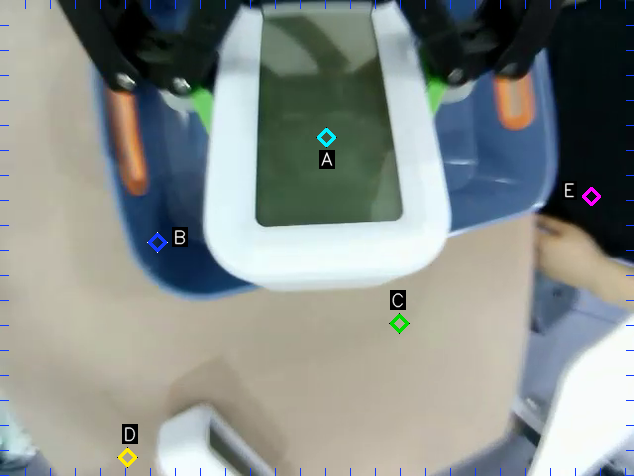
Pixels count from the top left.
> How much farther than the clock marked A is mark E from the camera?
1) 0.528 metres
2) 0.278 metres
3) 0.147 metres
2
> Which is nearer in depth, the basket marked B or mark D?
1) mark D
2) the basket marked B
2
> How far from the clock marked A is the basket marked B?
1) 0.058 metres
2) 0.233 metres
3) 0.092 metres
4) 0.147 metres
4
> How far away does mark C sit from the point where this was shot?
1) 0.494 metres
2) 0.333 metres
2
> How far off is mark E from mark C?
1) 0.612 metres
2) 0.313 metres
2
